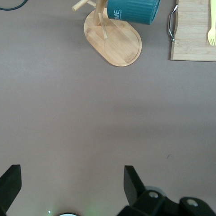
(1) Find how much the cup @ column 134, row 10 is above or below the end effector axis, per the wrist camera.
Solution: You need 25.1 cm up.
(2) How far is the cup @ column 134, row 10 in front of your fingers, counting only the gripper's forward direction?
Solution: 22.2 cm more.
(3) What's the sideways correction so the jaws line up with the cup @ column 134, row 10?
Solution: 11.7 cm to the right, roughly.
